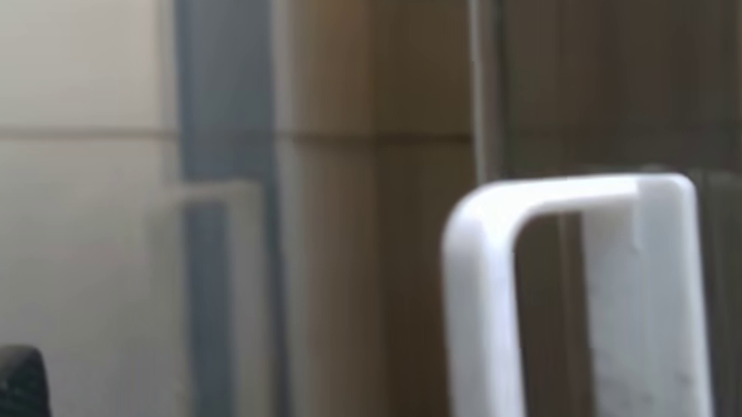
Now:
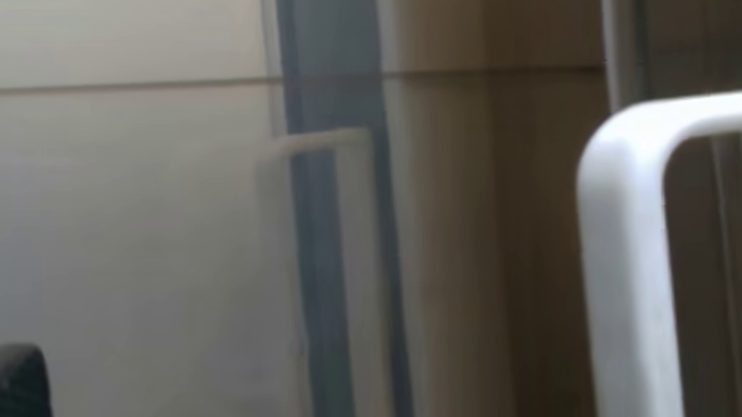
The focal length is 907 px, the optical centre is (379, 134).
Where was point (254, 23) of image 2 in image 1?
[152, 79]
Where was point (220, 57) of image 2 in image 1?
[116, 110]
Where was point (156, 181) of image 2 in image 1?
[45, 228]
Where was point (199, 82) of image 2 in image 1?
[94, 134]
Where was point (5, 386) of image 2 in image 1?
on the gripper
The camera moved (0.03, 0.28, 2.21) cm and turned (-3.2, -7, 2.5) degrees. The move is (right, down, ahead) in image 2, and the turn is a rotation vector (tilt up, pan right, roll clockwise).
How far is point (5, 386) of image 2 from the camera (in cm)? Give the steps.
Match in image 1: it moves with the camera, so can't triangulate
Depth ≈ 10.9 cm
